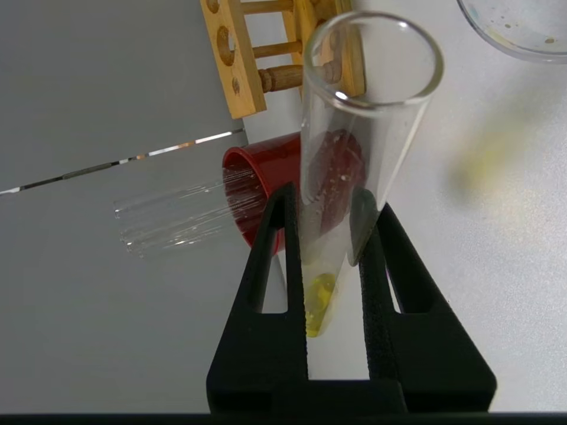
The spot at pixel x=157, y=371 has a depth from the camera of 446 mm.
The range from the camera to the spot at pixel x=531, y=28 is 143 mm.
The spot at pixel x=511, y=388 appears at a camera distance of 238 mm.
The spot at pixel x=45, y=129 has a depth from the camera of 361 mm.
Looking at the spot at pixel x=487, y=201 and the spot at pixel x=87, y=336, what sits nearer the lens is the spot at pixel x=487, y=201.
Measured point to point, the spot at pixel x=296, y=68 and the spot at pixel x=45, y=129 are 261 mm apart.
